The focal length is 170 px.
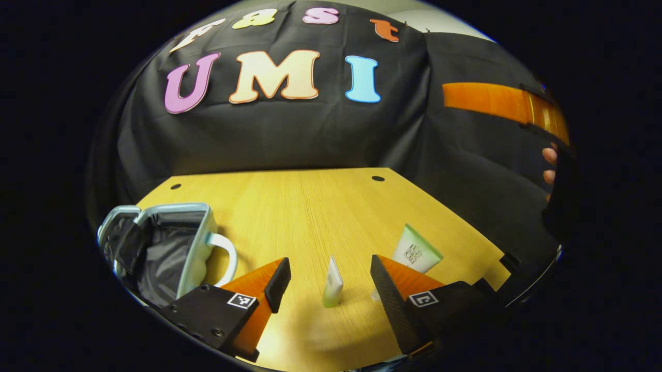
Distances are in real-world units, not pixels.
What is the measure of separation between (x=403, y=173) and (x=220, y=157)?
2.959ft

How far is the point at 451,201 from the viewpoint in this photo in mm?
722

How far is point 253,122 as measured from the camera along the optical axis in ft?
1.788

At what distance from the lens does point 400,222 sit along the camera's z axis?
0.378 m

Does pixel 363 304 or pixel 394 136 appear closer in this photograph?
pixel 363 304

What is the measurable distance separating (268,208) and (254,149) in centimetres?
34.8

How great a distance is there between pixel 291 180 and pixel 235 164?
28.4 cm

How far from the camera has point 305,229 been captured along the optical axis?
342 millimetres

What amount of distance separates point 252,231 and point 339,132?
546 mm

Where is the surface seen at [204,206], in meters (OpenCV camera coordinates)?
(-0.252, 0.040, 0.258)

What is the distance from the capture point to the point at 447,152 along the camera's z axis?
65.7cm

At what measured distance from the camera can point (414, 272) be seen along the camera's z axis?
0.324 ft

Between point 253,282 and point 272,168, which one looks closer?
point 253,282

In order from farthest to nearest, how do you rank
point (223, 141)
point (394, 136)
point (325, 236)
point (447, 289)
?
point (394, 136) → point (223, 141) → point (325, 236) → point (447, 289)

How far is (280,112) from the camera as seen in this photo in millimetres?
555

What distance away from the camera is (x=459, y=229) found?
0.345 meters

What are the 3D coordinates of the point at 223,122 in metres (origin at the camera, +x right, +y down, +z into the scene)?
(-0.427, -0.302, 0.503)

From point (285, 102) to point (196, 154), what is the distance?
1.515 feet

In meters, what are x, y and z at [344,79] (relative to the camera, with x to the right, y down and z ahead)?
(0.056, -0.516, 0.545)

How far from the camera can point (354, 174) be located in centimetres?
66.8

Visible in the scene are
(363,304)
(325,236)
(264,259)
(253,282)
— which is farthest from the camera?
(325,236)

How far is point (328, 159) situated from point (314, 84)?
0.376m

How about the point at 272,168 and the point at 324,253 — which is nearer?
the point at 324,253
